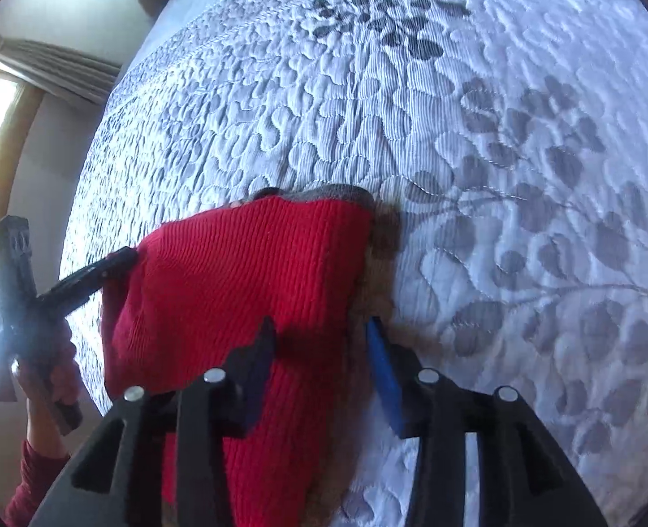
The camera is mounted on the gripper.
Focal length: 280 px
**Question:** How far away does the point at (167,315) sit from the point where this was shot, in millimeters?
**Answer:** 165 mm

**Question:** The point at (126,65) closer than 400 mm to the lens? Write 1 for yes and 0 for no.
**Answer:** 0

**Question:** Work out how far the point at (376,195) is from the point at (167,315). Measure in millimeters.
**Answer:** 155 mm

**Question:** If I'm looking through this camera, how far away is the point at (337,163), in millimeters?
**Answer:** 158 mm

